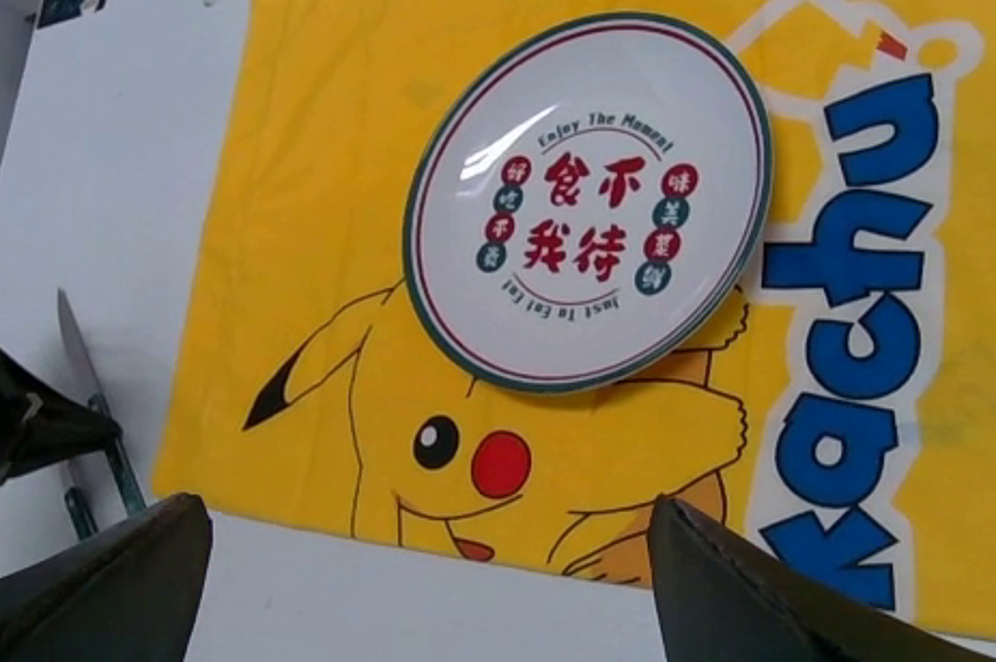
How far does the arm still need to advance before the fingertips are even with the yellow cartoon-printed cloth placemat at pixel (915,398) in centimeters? 14.1cm
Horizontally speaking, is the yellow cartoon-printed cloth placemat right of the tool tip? yep
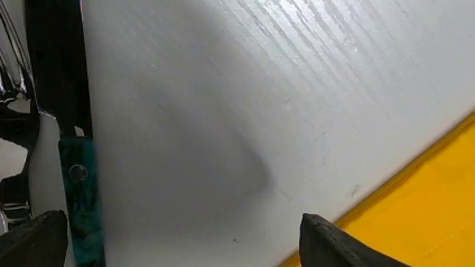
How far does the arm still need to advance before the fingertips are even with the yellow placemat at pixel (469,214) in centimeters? 2.3cm
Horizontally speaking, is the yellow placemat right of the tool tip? yep
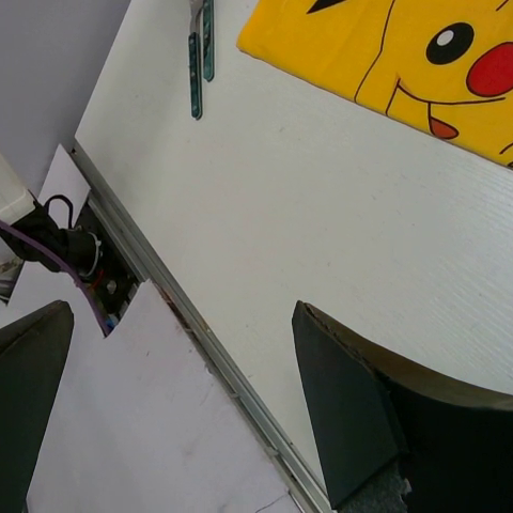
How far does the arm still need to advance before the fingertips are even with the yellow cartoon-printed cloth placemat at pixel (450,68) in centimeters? 21.1cm
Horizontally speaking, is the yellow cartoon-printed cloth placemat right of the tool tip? yep
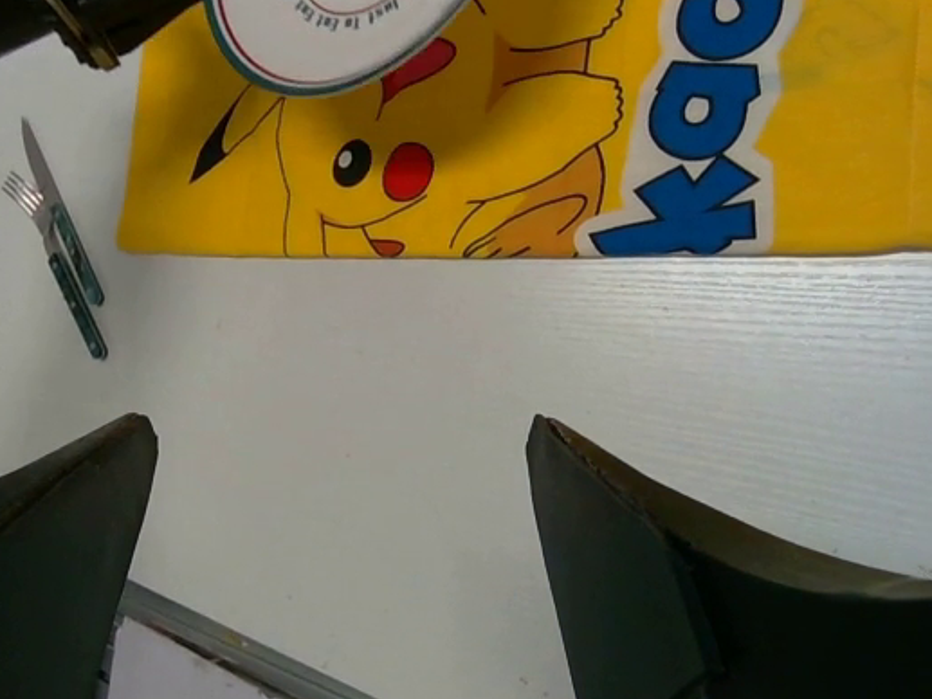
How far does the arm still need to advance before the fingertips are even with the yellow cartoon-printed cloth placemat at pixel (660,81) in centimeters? 23.3cm
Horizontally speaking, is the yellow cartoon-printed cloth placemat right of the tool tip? yep
